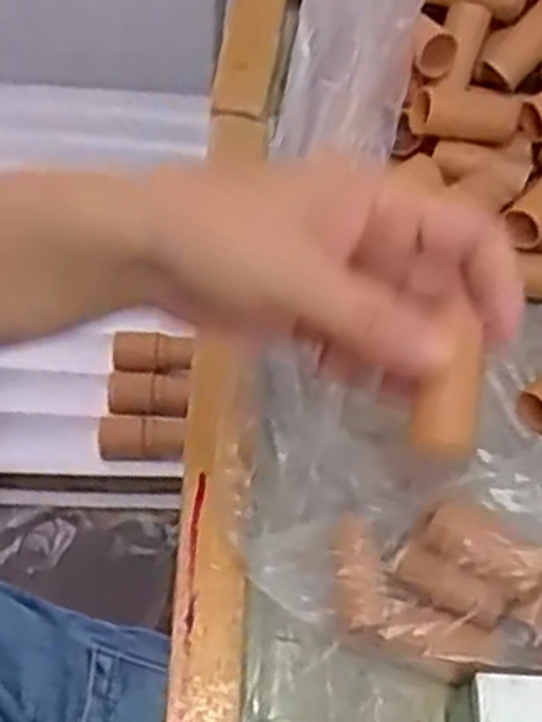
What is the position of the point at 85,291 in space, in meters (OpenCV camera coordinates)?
(-0.064, -0.023, 0.354)

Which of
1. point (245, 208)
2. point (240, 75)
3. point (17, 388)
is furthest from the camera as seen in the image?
point (17, 388)

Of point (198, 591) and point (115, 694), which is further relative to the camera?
point (115, 694)

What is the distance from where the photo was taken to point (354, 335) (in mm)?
323

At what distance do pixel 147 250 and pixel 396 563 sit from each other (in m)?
0.158

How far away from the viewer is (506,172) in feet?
1.617

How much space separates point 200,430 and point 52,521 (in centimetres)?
28.5

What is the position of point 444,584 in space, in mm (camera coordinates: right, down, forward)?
(67, 87, 396)

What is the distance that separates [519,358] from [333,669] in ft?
0.569

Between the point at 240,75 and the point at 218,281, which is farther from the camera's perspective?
the point at 240,75

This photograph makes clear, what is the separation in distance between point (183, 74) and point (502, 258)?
1.832ft

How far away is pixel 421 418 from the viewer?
0.314 m

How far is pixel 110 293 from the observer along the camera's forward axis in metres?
0.353

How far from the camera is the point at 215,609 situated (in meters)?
0.388

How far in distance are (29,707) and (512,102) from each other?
36.0 centimetres

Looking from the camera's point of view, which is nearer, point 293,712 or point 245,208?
point 245,208

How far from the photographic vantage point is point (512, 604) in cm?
39.1

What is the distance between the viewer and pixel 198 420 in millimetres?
418

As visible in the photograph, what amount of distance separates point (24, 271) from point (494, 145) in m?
0.250

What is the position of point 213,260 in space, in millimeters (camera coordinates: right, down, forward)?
(-18, -31, 327)

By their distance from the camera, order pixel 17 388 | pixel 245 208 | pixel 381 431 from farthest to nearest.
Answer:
pixel 17 388
pixel 381 431
pixel 245 208

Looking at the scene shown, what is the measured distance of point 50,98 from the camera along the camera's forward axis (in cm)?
78.4

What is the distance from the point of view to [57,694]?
458 mm
